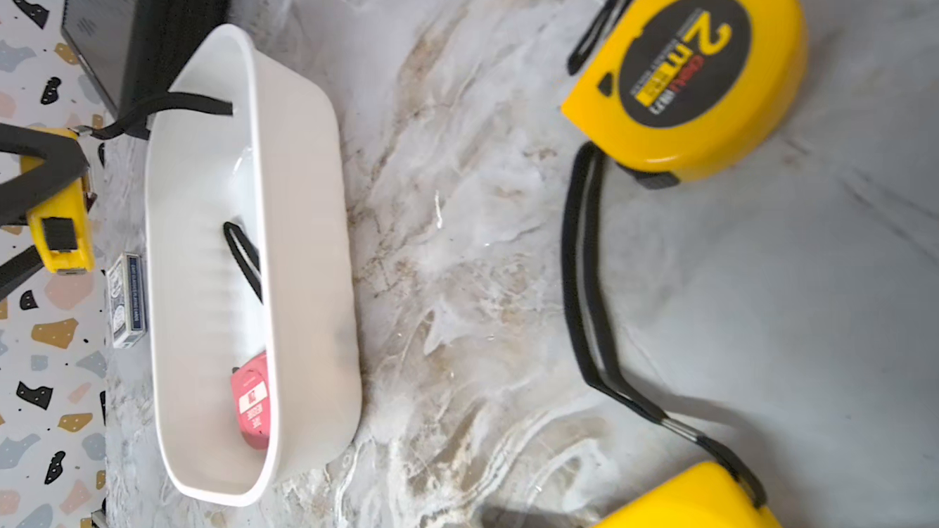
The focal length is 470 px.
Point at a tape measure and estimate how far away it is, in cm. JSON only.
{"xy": [688, 86], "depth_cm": 13.5}
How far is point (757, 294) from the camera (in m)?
0.14
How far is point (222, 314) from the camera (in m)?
0.36
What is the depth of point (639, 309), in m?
0.17
